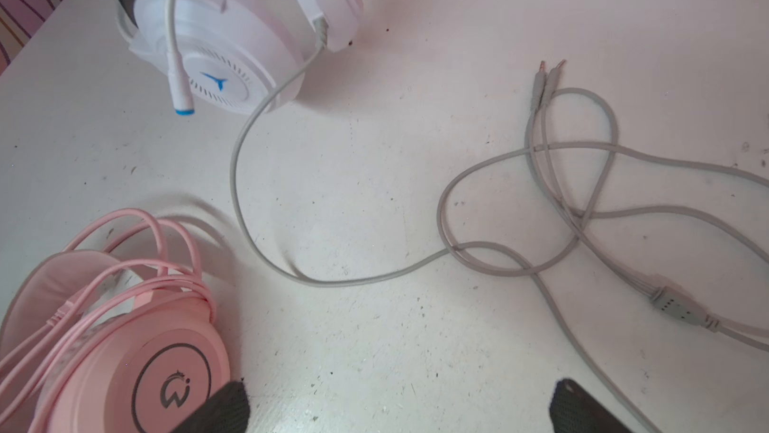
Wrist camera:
Distance from the fingertips to the pink headset at x=111, y=367: 176 millimetres.
Distance from the fingertips to the white headset at x=238, y=41: 225 millimetres.
